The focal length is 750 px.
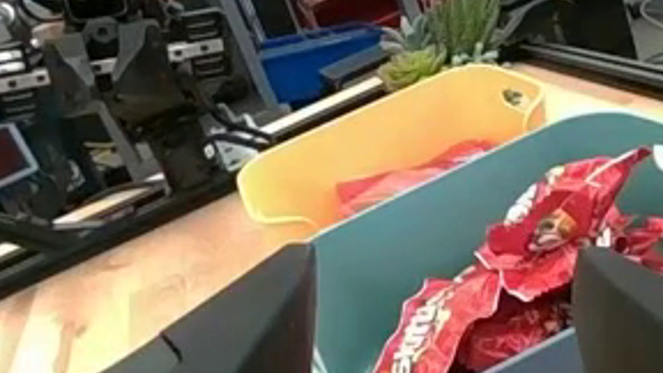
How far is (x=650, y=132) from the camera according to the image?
14.55 inches

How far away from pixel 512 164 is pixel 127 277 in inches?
15.35

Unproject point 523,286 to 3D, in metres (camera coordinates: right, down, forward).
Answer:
(0.080, 0.042, 0.310)

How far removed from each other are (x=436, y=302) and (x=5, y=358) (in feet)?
1.37

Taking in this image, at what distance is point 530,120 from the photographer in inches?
18.66

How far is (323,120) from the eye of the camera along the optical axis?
2.730 ft

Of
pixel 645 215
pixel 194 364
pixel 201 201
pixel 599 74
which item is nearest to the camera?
pixel 194 364

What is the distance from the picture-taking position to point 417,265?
1.341 ft

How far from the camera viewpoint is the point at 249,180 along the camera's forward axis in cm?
54.1

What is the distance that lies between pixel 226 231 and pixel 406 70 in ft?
0.70

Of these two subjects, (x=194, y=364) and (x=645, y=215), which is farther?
(x=645, y=215)

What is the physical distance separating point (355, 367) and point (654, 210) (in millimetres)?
175

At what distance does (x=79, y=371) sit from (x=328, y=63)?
8.133ft

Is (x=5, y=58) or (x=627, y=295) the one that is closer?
(x=627, y=295)

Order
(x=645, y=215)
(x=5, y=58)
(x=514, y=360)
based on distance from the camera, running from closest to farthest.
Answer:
(x=514, y=360)
(x=645, y=215)
(x=5, y=58)

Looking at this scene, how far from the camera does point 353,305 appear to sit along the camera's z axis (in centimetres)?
40.3

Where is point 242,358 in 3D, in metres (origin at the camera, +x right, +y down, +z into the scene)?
(-0.008, 0.016, 0.071)

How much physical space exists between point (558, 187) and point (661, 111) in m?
0.28

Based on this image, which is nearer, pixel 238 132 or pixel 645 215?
pixel 645 215

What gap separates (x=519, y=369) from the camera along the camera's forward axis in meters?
0.25

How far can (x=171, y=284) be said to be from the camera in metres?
0.62

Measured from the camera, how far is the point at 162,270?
0.66 m

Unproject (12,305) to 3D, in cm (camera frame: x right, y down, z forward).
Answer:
(-29.6, 10.9, 72.2)
